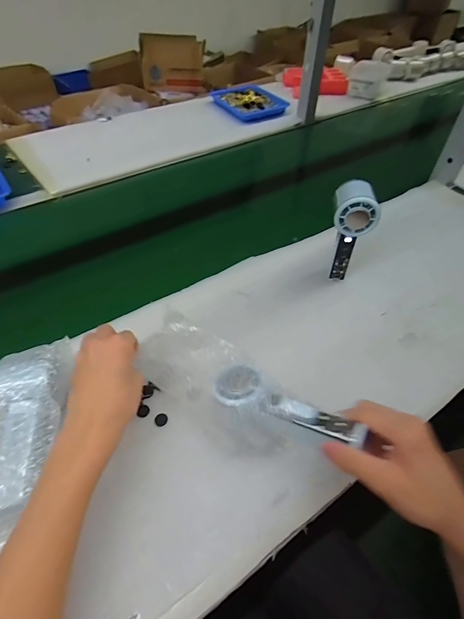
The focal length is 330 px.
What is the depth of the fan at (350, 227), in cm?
50.1
